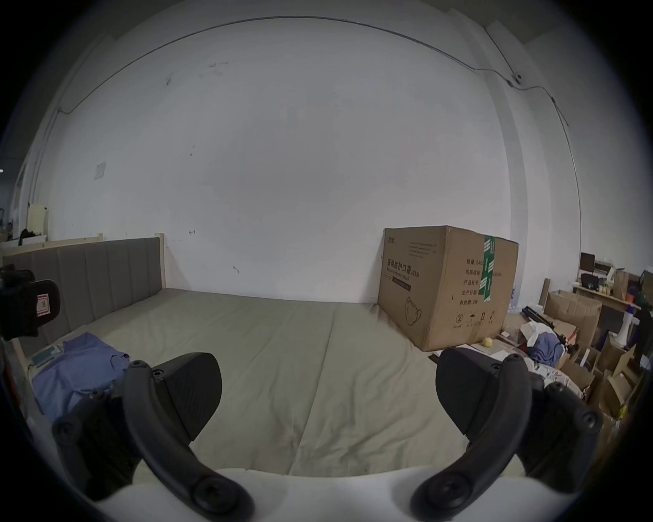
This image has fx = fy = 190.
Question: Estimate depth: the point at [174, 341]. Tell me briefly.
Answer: That's 52.2 cm.

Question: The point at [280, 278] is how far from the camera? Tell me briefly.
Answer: 117.5 cm or so.

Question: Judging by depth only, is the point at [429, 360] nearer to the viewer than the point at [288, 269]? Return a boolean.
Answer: True

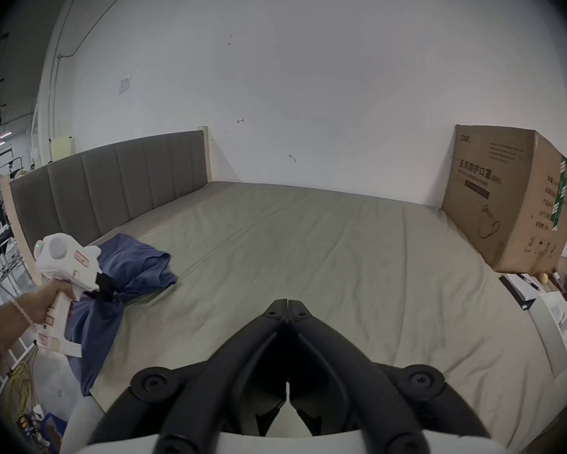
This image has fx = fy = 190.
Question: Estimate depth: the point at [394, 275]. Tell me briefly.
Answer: That's 43.1 cm.

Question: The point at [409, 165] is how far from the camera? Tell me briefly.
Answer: 87.8 cm or so.

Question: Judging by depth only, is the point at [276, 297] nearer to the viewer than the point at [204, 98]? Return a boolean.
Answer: True

